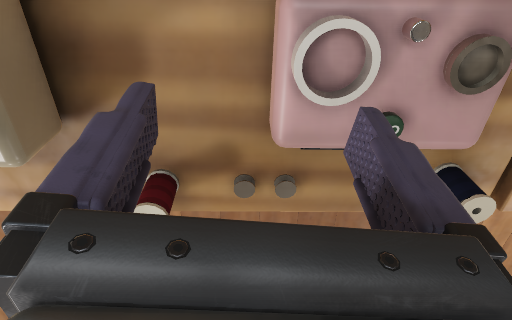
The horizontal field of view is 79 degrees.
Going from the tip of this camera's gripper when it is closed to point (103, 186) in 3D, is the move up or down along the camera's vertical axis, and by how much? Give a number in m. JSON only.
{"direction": "down", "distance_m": 0.026}

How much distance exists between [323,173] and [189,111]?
0.141m

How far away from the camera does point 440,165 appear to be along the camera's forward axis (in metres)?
0.304

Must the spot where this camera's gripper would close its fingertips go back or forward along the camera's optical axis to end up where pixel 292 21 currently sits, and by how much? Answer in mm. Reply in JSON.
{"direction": "forward", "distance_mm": 33}

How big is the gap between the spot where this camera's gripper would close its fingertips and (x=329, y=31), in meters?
0.081

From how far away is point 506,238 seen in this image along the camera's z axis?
5.334ft

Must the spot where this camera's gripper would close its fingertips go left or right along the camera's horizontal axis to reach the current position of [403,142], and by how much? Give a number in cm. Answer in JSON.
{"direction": "right", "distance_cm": 5.8}

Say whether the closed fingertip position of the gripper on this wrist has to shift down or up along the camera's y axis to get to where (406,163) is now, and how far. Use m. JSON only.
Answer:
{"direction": "down", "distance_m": 0.020}

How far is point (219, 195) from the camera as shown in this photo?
31.9 cm

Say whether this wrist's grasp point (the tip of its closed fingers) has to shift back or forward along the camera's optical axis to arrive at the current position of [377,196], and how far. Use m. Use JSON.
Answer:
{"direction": "back", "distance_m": 0.028}

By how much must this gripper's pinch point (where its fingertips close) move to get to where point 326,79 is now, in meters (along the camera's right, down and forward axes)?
(0.046, -0.033, 0.051)

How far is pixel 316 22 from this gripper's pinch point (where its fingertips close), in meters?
0.076

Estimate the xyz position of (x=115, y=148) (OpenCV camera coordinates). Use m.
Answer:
(-0.044, -0.004, 0.099)

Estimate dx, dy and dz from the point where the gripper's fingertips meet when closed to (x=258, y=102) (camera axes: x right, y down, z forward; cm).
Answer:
(0.2, -3.0, 11.2)

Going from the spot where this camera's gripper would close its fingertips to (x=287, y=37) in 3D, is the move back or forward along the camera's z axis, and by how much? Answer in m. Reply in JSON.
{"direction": "forward", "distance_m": 0.038}

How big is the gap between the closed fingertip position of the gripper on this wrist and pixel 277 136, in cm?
7.9

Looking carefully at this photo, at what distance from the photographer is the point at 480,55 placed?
0.193 m

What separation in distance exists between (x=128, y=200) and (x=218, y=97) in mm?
164

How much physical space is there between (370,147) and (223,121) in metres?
0.163

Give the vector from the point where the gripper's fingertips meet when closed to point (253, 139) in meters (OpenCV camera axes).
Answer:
(-0.003, 0.001, 0.132)
